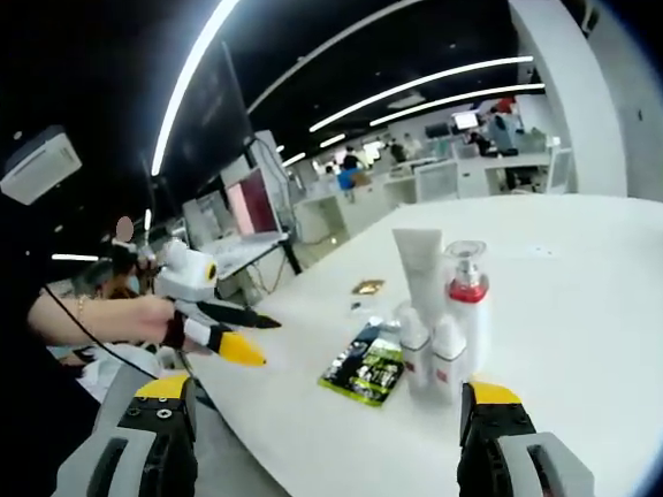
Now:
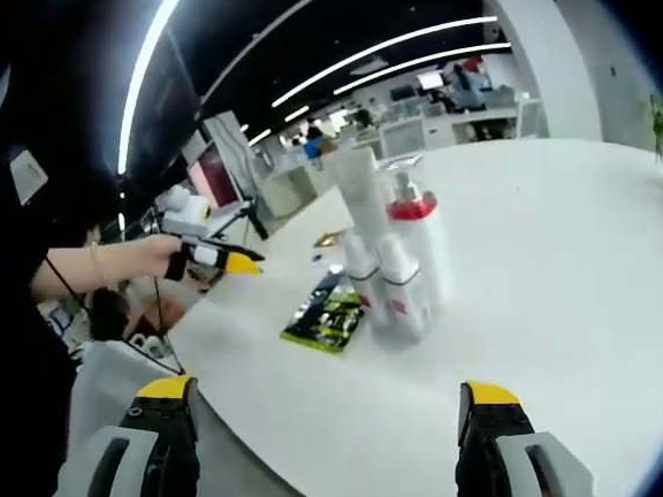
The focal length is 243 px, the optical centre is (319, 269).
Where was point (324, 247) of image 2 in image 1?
[362, 295]
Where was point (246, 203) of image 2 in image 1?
[285, 234]
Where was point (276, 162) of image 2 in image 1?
[308, 188]
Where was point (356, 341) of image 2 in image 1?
[394, 397]
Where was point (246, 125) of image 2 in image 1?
[282, 146]
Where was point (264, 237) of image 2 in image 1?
[297, 272]
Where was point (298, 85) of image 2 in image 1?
[337, 113]
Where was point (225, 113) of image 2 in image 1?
[263, 132]
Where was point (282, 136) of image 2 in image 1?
[315, 161]
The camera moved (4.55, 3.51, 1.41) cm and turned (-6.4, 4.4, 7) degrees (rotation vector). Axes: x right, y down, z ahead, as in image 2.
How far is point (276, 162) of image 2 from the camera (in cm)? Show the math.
Match in image 1: (308, 188)
Lens distortion: too large to triangulate
Estimated depth ~ 371.7 cm
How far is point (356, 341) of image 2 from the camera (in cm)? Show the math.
Match in image 1: (394, 397)
Lens distortion: too large to triangulate
Estimated depth ~ 27.0 cm
